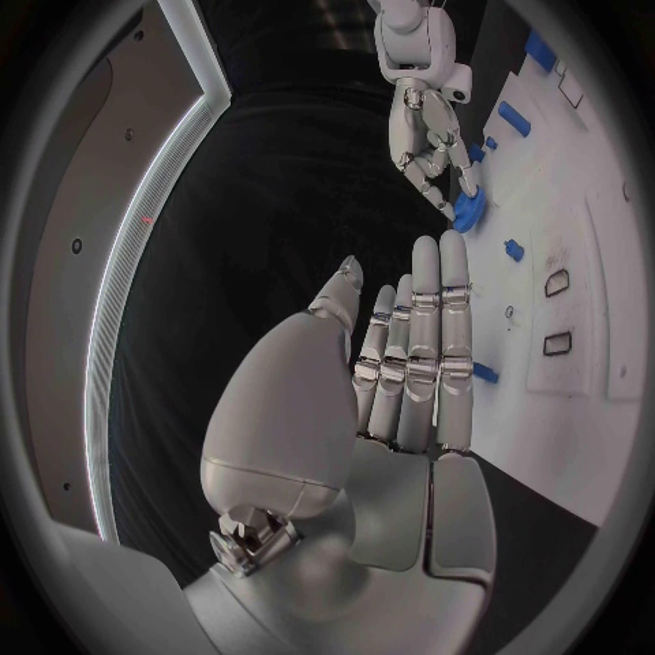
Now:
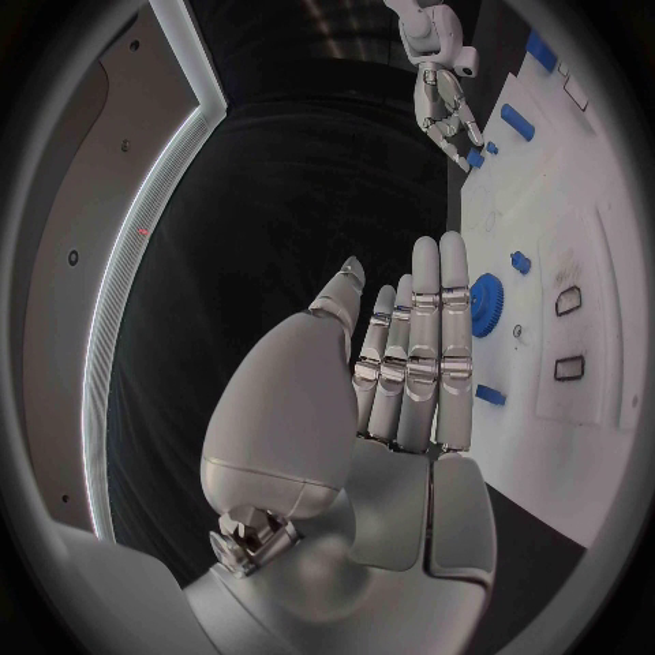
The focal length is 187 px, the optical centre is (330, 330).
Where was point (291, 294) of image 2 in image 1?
[295, 285]
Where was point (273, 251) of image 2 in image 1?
[278, 242]
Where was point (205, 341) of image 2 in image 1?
[209, 329]
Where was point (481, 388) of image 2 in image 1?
[476, 366]
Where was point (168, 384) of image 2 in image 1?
[172, 371]
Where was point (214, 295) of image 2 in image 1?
[219, 284]
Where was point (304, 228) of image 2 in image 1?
[309, 220]
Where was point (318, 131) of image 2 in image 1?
[323, 125]
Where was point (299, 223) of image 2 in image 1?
[303, 214]
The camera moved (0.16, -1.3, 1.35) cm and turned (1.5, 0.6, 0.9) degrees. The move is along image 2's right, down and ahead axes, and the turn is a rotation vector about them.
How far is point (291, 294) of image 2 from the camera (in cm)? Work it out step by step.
Same point in image 1: (295, 285)
Lens distortion: too large to triangulate
Estimated depth ≈ 63.4 cm
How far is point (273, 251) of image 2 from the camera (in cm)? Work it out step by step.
Same point in image 1: (278, 242)
Lens distortion: too large to triangulate
Estimated depth ≈ 66.2 cm
